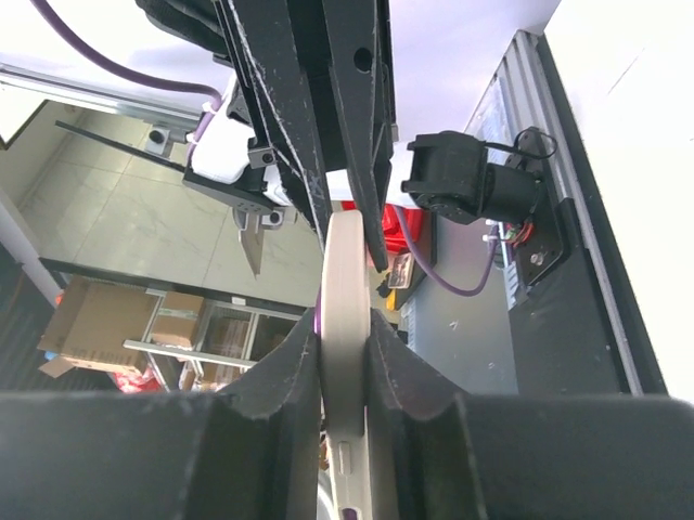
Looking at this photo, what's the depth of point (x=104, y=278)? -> 283.0 cm
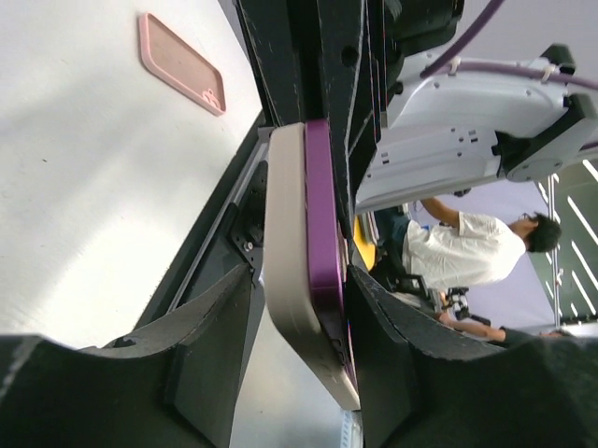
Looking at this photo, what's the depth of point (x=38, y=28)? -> 29.9 cm
